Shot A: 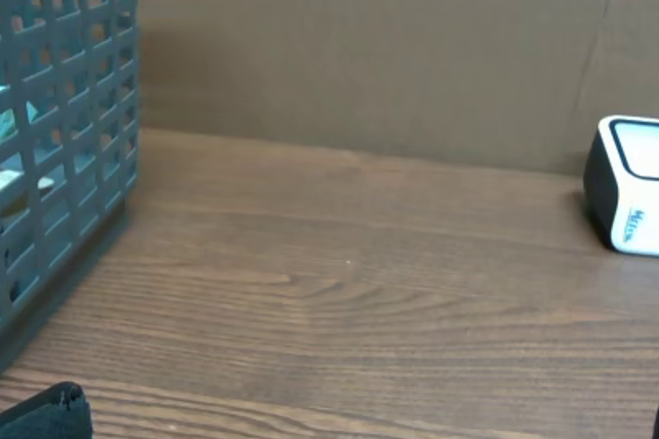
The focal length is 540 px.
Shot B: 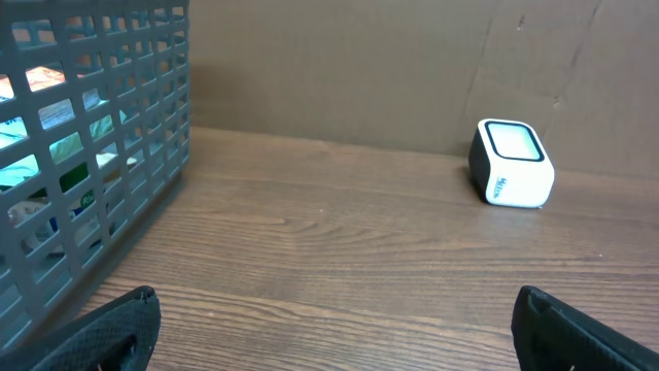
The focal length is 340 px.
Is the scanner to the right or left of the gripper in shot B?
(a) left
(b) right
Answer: b
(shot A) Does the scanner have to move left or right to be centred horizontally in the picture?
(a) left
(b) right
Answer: a
